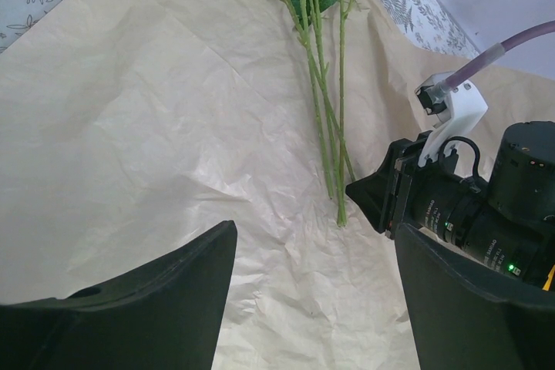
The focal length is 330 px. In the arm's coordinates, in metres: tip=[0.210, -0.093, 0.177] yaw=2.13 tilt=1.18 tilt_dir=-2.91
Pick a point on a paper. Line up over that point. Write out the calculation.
Paper: at (156, 144)
Where the gripper would land: (195, 240)
Gap right in the image: about -0.037 m
Gap up in the image: about 0.076 m
Image right, in the arm's axes = (cos(yaw), sin(yaw)) = (cos(2.13), sin(2.13)) = (-0.531, 0.848)
Image up, in the arm's axes = (-sin(yaw), cos(yaw)) = (-0.848, -0.531)
Move = gap right * image right + gap up * image up = -0.037 * (-0.531, 0.848) + 0.076 * (-0.848, -0.531) = (-0.045, -0.072) m
Goal = tip + move = (0.210, -0.093) + (-0.045, -0.072) = (0.165, -0.165) m
Distance to move = sqrt((-0.045)^2 + (-0.072)^2) = 0.085 m
Already lined up (within 0.02 m)? 0.085 >= 0.02, so no
